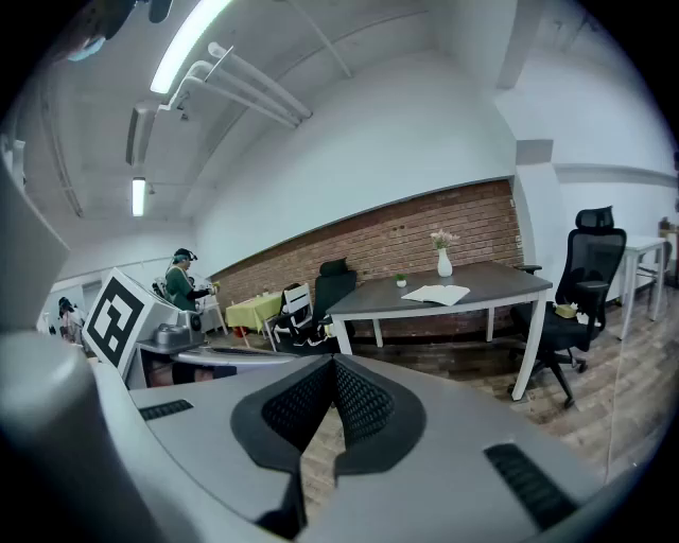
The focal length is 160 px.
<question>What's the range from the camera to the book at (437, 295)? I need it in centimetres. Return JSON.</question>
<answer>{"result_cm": 72}</answer>
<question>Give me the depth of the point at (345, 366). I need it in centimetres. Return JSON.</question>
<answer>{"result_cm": 9}</answer>
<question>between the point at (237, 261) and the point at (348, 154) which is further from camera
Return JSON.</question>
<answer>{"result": "point at (237, 261)"}</answer>
